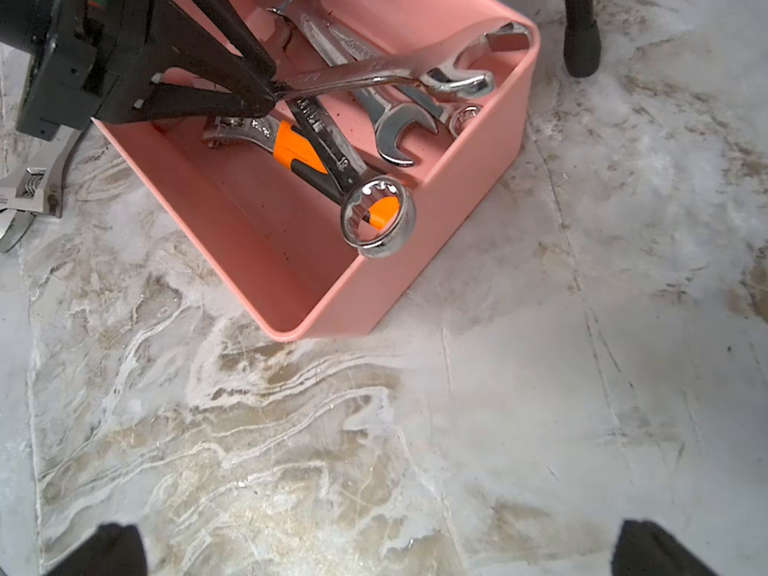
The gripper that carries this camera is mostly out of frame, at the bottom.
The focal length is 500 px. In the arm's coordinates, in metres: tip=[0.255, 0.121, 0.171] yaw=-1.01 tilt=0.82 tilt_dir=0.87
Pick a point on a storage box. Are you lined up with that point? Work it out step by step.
Storage box: pixel (255, 219)
Going straight down, the gripper lands at: (488, 481)
Offset right in the image ≈ -0.134 m
Offset up in the image ≈ 0.137 m
Image right, in the arm's axes = (cos(yaw), sin(yaw)) = (cos(-1.01), sin(-1.01)) = (0.532, -0.847)
Image up, in the arm's axes = (-sin(yaw), cos(yaw)) = (0.847, 0.532)
Move = offset right × image right + offset up × image up = -0.134 × (0.532, -0.847) + 0.137 × (0.847, 0.532) = (0.045, 0.186) m
Goal = tip + move = (0.255, 0.121) + (0.045, 0.186) = (0.300, 0.307) m
Length of the move = √(0.045² + 0.186²) = 0.191 m
Lined up (within 0.02 m)? 0.191 ≥ 0.02, so no
